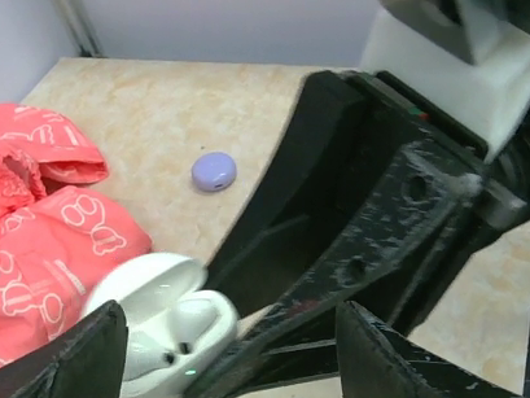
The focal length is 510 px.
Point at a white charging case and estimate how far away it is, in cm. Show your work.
Position in the image: (148, 284)
Edge pixels: (137, 258), (191, 382)
Apparent size = √((191 − 137)² + (382 − 258)²) = 135 px
Actual size ≈ 4.6 cm
Depth = focal length × actual size ÷ apparent size = 510 × 4.6 ÷ 135 = 17.4 cm
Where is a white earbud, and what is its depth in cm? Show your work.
Position in the image: (191, 316)
Edge pixels: (174, 339), (206, 299)
Apparent size = √((206 − 174)² + (339 − 299)²) = 51 px
Actual size ≈ 1.7 cm
Depth = focal length × actual size ÷ apparent size = 510 × 1.7 ÷ 51 = 17.0 cm
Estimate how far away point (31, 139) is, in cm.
61.2
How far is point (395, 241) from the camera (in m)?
0.150
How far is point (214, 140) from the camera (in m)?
0.609
